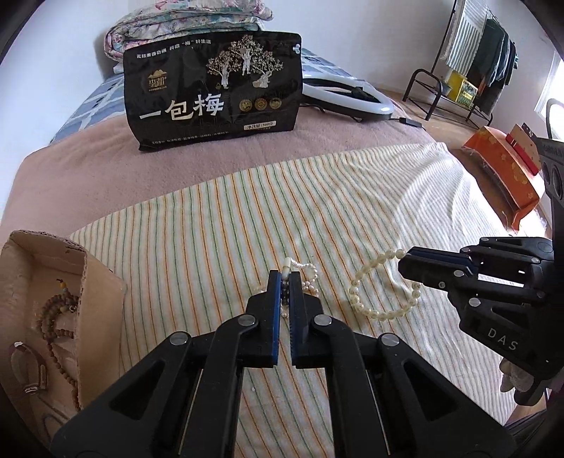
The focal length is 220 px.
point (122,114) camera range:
30.9 cm
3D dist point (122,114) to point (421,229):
54.7 cm
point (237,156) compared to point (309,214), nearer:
point (309,214)
